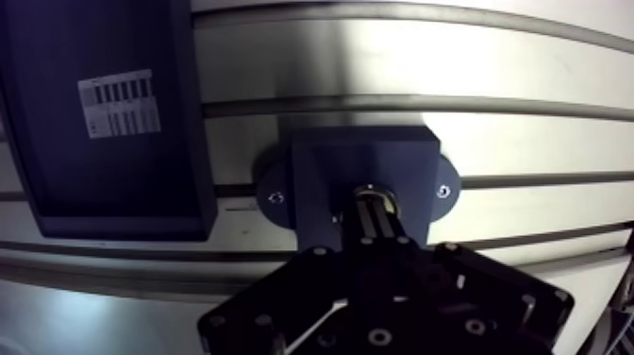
Give me the depth of the bearing near (375, 194). Measure in inches. Answer in JSON.
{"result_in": 7.0}

What's the distance to the spot at (334, 243) from the camera position in inches? Answer in JSON.
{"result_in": 7.7}

What is the Euclidean distance between the dark blue housing near (325, 165) and the bearing near (375, 194) in inches? Answer in JSON.
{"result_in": 1.1}

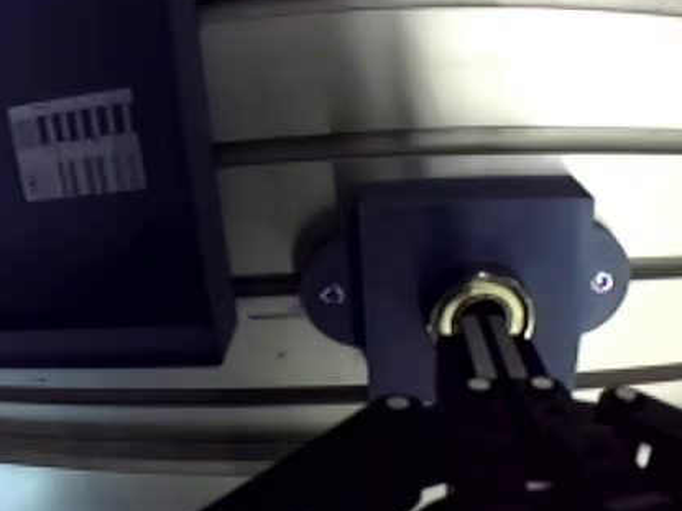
Give me the depth of the spot at (168, 405). Measure in inches. Answer in JSON.
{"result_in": 10.2}

What's the distance to the spot at (654, 161) from the camera position in inches? Answer in JSON.
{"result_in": 8.0}

What is the Euclidean distance between the flat dark tray near (38, 145) and the dark blue housing near (408, 237) in inches? Answer in JSON.
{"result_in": 5.3}

